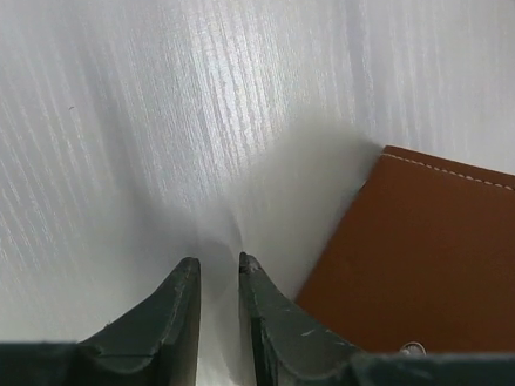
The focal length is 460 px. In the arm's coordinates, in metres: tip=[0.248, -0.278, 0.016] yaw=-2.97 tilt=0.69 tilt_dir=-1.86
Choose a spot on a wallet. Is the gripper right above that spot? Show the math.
Wallet: at (449, 257)
Spot straight below the gripper: (213, 262)
Gap right in the picture ~ 0.049 m
Gap up in the picture ~ 0.013 m
Picture right, in the arm's axes = (cos(yaw), sin(yaw)) = (cos(-2.97), sin(-2.97)) = (-0.985, -0.171)
Picture up, in the arm's axes = (-sin(yaw), cos(yaw)) = (0.171, -0.985)
Move = gap right * picture right + gap up * picture up = 0.049 * (-0.985, -0.171) + 0.013 * (0.171, -0.985) = (-0.046, -0.021) m
Goal = tip + move = (0.248, -0.278) + (-0.046, -0.021) = (0.202, -0.299) m
Distance to move = sqrt((-0.046)**2 + (-0.021)**2) = 0.051 m
Lined up (within 0.02 m)? 0.051 >= 0.02, so no
